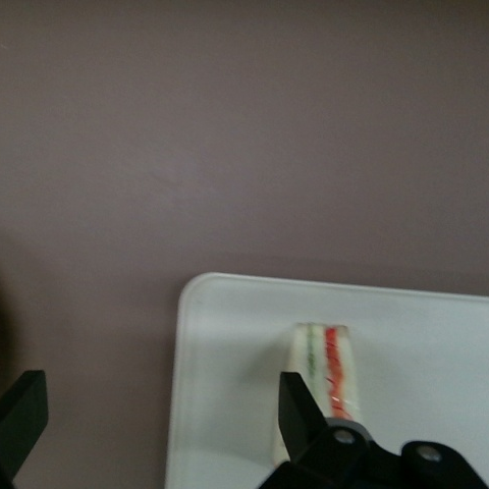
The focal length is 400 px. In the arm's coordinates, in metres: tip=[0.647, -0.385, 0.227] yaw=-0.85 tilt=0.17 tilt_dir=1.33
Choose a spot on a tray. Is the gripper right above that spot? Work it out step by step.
Tray: at (437, 378)
Where the gripper would land: (204, 297)
Error right in the image ≈ 0.218 m
Error up in the image ≈ -0.076 m
Image right, in the arm's axes = (cos(yaw), sin(yaw)) = (cos(-0.85), sin(-0.85)) = (0.660, -0.751)
Image up, in the arm's axes = (-sin(yaw), cos(yaw)) = (0.751, 0.660)
Move = error right × image right + error up × image up = 0.218 × (0.660, -0.751) + (-0.076) × (0.751, 0.660) = (0.087, -0.214) m
Goal = tip + move = (0.647, -0.385) + (0.087, -0.214) = (0.734, -0.599) m
Distance to move = √(0.087² + (-0.214)²) = 0.231 m
Lined up (within 0.02 m)? 0.231 ≥ 0.02, so no
